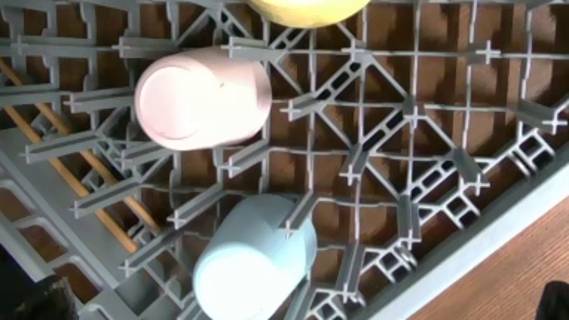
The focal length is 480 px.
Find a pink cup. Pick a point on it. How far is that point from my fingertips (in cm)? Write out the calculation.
Where the fingertips would meet: pixel (302, 304), depth ~ 9.5 cm
Pink cup: pixel (204, 91), depth ~ 28.8 cm
Forward = object depth - fingertip depth = 28.8 - 9.5 = 19.3 cm
Right of the fingertips ~ -5.9 cm
Down from the fingertips ~ -5.6 cm
Straight-line distance = sqrt(forward**2 + right**2 + down**2) = sqrt(19.3**2 + (-5.9)**2 + (-5.6)**2) = 20.9 cm
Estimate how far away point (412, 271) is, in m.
0.372
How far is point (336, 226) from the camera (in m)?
0.389
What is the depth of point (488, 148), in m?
0.358
